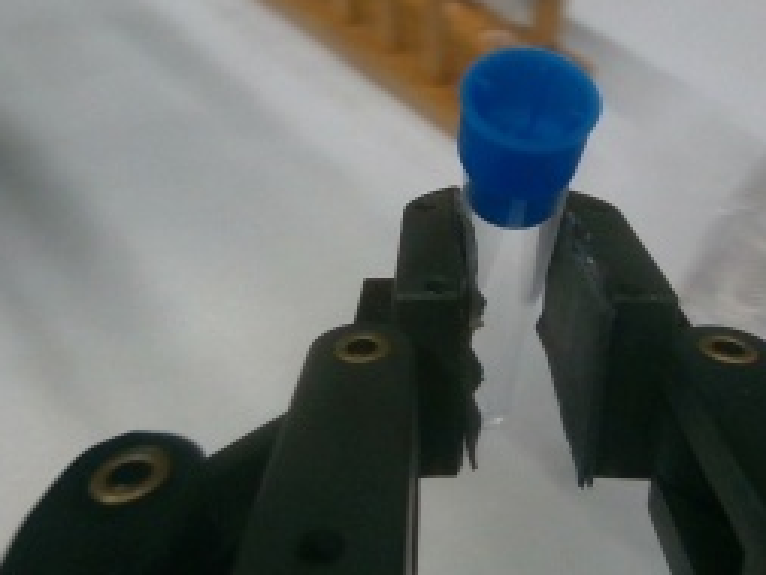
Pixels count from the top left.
(1) From this view, does the blue cap located at <528, 95> appear wider than 0.023 meters? Answer in JSON.
Solution: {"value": false}
(2) In which horizontal direction must the blue cap located at <528, 95> be translated to be centred in the frame? Answer in JSON.
Solution: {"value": "left"}
